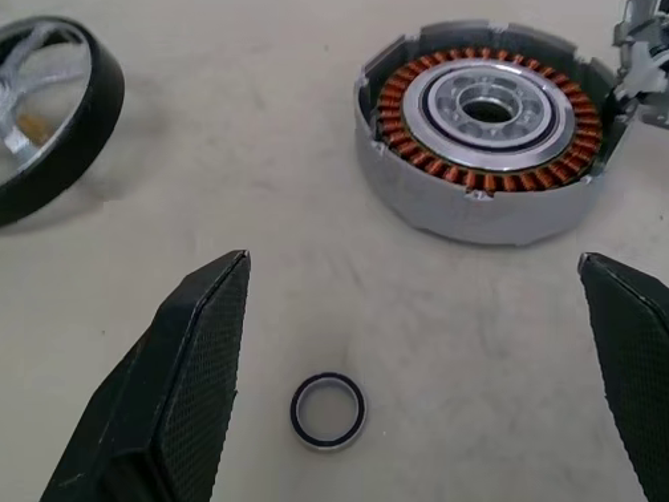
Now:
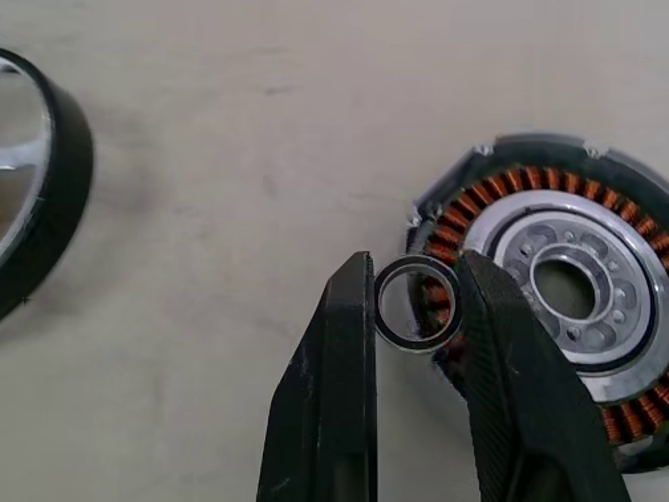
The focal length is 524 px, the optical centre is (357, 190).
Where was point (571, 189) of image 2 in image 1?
[485, 56]
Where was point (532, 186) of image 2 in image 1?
[454, 58]
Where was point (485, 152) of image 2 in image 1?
[414, 39]
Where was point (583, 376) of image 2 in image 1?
[504, 154]
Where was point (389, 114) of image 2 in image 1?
[347, 53]
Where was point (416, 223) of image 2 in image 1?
[366, 84]
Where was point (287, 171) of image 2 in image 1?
[271, 96]
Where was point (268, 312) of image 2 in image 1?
[266, 178]
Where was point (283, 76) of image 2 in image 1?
[261, 41]
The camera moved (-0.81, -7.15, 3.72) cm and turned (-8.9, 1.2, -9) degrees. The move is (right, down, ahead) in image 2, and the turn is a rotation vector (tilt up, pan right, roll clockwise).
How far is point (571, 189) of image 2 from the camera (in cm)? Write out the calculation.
In image 1: (485, 56)
Lens distortion: small
Without the rotation = (485, 56) rotated by (8.9, -1.2, 9) degrees = (506, -11)
Shift in y = -11 − 189 = -200 px
Pixels from centre = -11 − 190 = -201 px
Depth = (focal length × move down − pixels from centre × move ahead) / shift = (524 × (-7.15) − (-201) × 3.72) / (-200) = (-3746.6 − (-747.72)) / (-200) = -2998.88 / (-200) = 15.0 cm
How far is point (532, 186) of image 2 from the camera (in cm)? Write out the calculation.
In image 1: (454, 58)
Lens distortion: small
Without the rotation = (454, 58) rotated by (8.9, -1.2, 9) degrees = (474, -15)
Shift in y = -15 − 186 = -201 px
Pixels from centre = -15 − 190 = -205 px
Depth = (focal length × move down − pixels from centre × move ahead) / shift = (524 × (-7.15) − (-205) × 3.72) / (-201) = (-3746.6 − (-762.6)) / (-201) = -2984 / (-201) = 14.8 cm
